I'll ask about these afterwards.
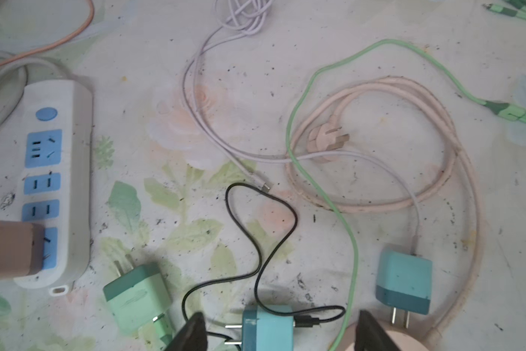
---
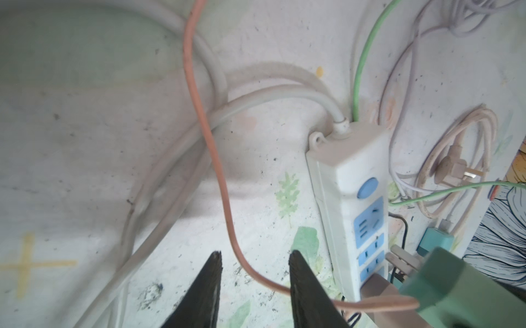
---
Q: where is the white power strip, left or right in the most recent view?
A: right
